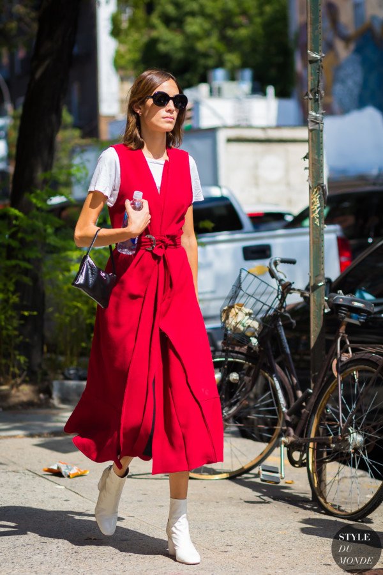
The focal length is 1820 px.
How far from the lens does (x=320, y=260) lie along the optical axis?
1049 centimetres

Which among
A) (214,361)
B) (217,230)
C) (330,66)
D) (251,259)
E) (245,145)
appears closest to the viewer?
(214,361)

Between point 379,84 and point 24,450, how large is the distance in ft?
163

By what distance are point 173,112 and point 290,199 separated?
45.6m

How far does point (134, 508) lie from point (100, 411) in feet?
5.68

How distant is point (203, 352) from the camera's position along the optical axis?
804 centimetres

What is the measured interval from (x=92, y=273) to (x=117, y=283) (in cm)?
25

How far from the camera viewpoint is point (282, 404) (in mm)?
10773

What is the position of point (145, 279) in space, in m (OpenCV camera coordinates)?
(-0.21, -0.04, 8.06)

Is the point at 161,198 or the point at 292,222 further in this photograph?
the point at 292,222

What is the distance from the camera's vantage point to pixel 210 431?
792cm

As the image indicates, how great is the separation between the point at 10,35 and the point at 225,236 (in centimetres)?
1656

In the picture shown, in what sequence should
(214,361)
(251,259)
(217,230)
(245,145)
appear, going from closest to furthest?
(214,361) → (251,259) → (217,230) → (245,145)

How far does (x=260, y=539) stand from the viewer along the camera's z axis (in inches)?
343

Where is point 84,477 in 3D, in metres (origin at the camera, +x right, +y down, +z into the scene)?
(-0.65, 1.16, 11.13)

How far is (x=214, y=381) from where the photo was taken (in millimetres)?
8109

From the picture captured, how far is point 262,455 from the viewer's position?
36.7 ft

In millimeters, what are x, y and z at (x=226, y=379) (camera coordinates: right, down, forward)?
(219, 580, 11445)

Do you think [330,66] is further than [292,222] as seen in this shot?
Yes

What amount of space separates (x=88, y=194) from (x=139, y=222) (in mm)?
578

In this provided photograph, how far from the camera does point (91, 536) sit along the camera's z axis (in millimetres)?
8625

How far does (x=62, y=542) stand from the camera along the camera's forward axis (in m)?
8.45
